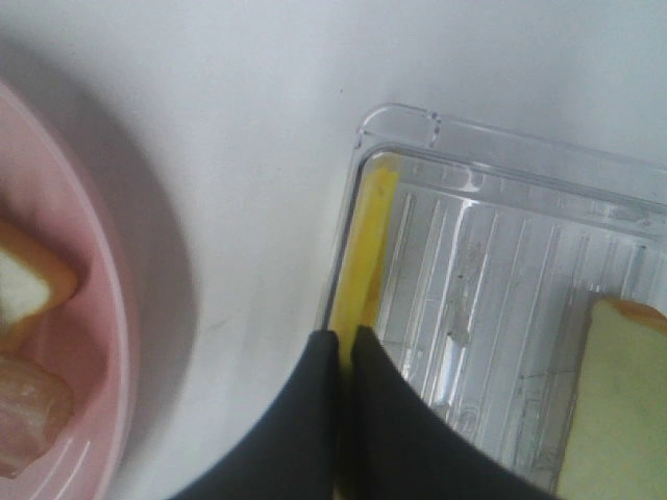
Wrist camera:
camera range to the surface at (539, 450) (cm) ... 19.8
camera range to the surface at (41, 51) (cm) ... 17.3
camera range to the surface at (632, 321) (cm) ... 17.2
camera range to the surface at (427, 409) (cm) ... 8.4
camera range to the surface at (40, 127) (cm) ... 14.1
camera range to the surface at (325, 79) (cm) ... 18.2
